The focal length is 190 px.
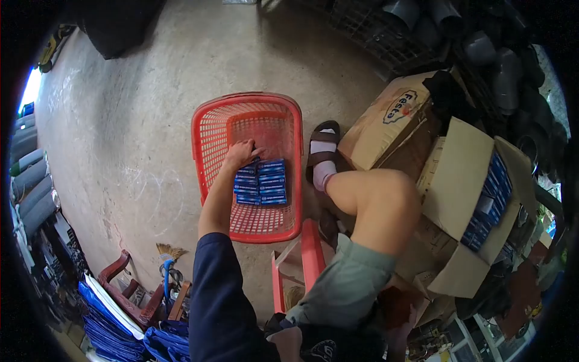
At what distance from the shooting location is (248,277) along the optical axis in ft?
3.13

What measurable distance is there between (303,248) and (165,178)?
28.50 inches

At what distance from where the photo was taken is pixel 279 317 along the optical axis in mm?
404

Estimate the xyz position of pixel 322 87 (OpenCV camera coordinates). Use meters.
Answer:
(0.113, -0.373, 0.635)

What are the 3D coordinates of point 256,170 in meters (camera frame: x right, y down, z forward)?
(-0.134, -0.053, 0.671)

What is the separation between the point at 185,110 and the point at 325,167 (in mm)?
618

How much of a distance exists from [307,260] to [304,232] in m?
0.14

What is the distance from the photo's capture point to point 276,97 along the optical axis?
0.44 m

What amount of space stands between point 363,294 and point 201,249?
276 mm

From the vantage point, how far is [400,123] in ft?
1.21

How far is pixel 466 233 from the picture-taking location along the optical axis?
0.722 feet

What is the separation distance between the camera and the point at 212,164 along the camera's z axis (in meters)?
0.58

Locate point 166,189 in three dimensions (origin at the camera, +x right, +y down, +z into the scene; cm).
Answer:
(-63.4, 2.6, 77.2)

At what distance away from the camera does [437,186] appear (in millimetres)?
262

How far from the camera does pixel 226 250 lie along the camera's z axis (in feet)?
0.88

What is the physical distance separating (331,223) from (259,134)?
0.47 meters

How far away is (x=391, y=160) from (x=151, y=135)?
97.0 cm

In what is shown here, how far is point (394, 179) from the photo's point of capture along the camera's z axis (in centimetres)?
25.4
